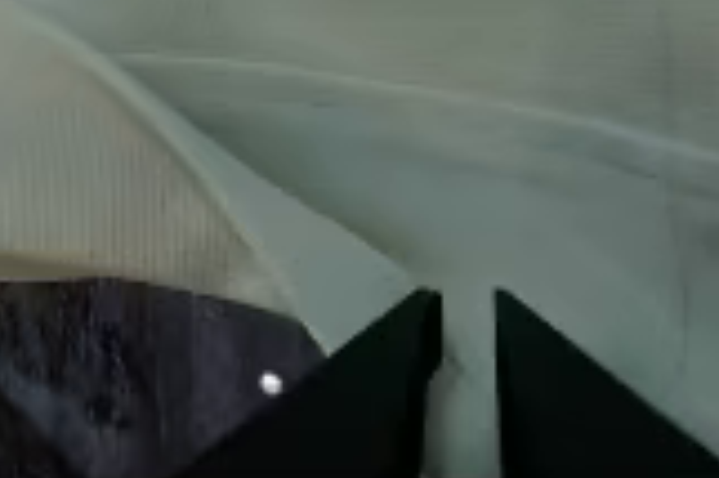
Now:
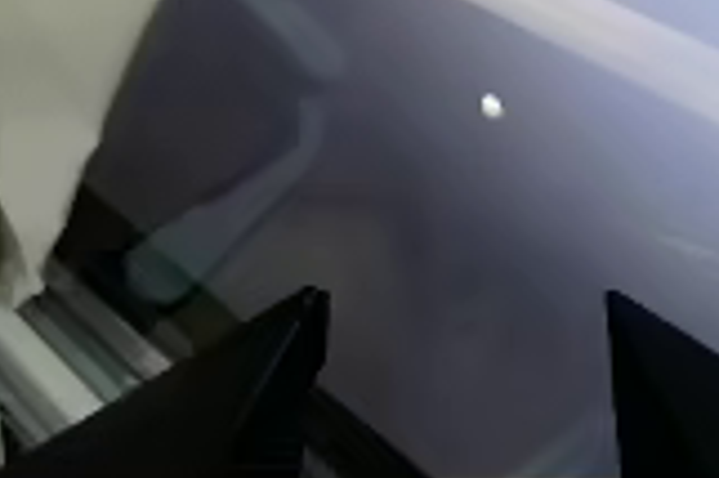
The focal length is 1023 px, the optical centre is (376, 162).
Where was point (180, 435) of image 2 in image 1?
on the gripper
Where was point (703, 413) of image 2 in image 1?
on the gripper
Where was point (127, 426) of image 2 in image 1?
on the gripper
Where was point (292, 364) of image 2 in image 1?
on the gripper
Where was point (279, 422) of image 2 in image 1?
on the gripper
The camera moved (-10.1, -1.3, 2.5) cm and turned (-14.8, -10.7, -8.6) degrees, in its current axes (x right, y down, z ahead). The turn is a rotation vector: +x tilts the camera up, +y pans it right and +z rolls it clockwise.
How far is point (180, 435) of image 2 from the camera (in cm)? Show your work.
Match in image 1: it moves with the camera, so can't triangulate
Depth ≈ 11.3 cm
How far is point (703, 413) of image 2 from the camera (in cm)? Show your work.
Match in image 1: it moves with the camera, so can't triangulate
Depth ≈ 12.1 cm
